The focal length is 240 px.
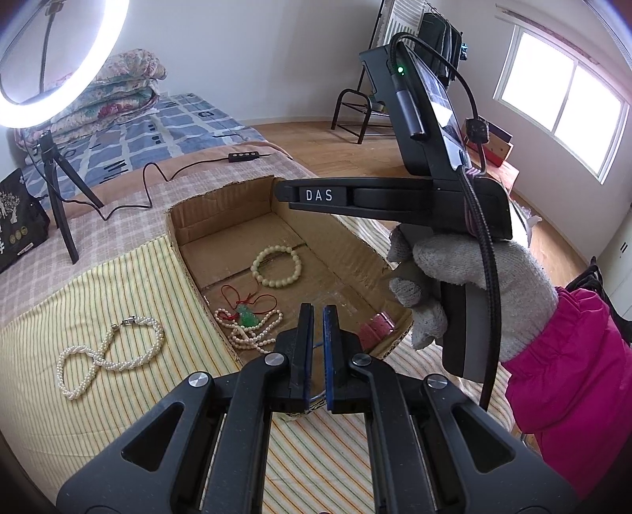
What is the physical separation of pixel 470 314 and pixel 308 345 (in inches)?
3.91

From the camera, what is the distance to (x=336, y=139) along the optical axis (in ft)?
5.41

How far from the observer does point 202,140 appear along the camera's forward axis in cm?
57.4

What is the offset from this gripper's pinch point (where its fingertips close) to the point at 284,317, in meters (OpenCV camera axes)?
(-0.034, 0.036, 0.118)

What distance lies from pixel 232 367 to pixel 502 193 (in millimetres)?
241

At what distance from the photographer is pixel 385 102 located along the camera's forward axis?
0.10 metres

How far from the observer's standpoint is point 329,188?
0.385 ft

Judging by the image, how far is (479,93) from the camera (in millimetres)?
1991

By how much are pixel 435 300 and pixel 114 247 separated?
1.272ft

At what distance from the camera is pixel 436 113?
8.8cm

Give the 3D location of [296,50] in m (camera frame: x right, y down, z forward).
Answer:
(-0.148, -1.447, 1.333)

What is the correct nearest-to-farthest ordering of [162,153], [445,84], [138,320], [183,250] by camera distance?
1. [138,320]
2. [183,250]
3. [162,153]
4. [445,84]

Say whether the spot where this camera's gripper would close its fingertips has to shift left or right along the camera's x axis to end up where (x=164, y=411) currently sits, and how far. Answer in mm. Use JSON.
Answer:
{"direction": "left", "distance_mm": 43}

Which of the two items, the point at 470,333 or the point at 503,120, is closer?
the point at 470,333

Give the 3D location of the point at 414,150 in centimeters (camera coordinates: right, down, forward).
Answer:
(4.5, -4.6, 10.0)

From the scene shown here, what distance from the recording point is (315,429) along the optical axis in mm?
175

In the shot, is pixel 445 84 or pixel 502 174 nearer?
pixel 502 174

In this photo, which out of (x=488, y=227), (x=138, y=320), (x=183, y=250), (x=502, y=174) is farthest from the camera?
(x=502, y=174)

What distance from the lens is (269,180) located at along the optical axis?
327 millimetres

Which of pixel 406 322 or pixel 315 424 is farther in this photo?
pixel 406 322

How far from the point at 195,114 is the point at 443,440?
1099mm

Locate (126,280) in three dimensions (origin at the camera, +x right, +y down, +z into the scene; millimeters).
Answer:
(-235, 38, 232)

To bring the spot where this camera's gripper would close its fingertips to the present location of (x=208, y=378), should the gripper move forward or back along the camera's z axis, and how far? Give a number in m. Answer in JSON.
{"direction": "back", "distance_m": 0.066}

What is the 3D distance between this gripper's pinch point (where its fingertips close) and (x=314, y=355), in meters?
0.12

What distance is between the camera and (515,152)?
80.16 inches

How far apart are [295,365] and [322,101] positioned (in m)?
2.18

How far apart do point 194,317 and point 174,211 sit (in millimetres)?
125
